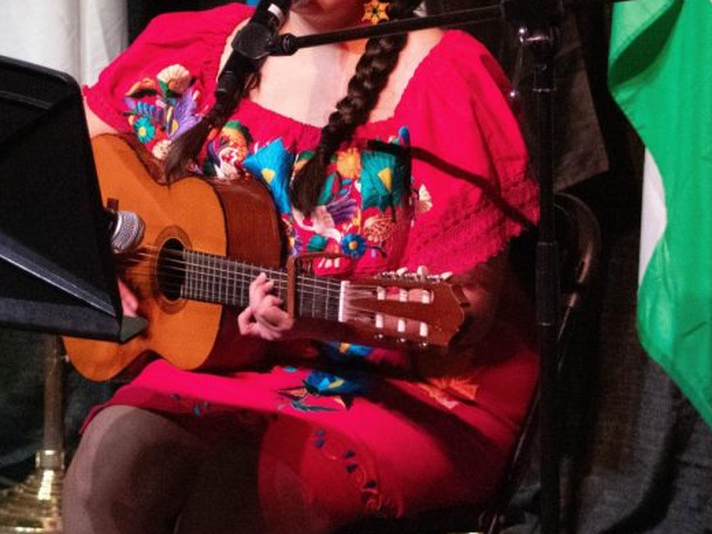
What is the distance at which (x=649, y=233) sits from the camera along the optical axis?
7085mm

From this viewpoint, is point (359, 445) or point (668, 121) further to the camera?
point (668, 121)

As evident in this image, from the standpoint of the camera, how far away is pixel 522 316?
538 cm

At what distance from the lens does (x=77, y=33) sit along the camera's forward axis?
828 cm

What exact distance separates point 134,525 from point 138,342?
0.40 meters

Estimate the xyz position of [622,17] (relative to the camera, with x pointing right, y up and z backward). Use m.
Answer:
(0.47, 0.44, -7.00)

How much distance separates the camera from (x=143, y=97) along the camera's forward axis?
561 cm

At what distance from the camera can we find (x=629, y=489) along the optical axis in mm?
8017

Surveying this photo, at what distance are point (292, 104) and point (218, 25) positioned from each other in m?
0.33

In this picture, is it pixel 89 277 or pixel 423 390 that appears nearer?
pixel 89 277

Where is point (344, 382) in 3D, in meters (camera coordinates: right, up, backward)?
(-0.01, -0.15, -5.05)

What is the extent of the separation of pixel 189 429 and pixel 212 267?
20 cm

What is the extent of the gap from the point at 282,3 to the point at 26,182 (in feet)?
2.89

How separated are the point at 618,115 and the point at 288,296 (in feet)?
10.7

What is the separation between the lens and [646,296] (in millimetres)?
7072

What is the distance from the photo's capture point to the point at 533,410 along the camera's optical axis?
5.21 meters

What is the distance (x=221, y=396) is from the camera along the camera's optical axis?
16.2ft

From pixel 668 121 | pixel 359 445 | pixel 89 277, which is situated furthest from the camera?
pixel 668 121

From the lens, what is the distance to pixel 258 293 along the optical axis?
4.68 m

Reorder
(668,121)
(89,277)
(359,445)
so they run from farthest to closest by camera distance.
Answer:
1. (668,121)
2. (359,445)
3. (89,277)

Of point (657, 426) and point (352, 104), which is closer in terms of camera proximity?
point (352, 104)

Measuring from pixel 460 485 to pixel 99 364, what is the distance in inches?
21.3

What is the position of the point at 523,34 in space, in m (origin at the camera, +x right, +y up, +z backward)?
(0.19, 0.26, -4.42)
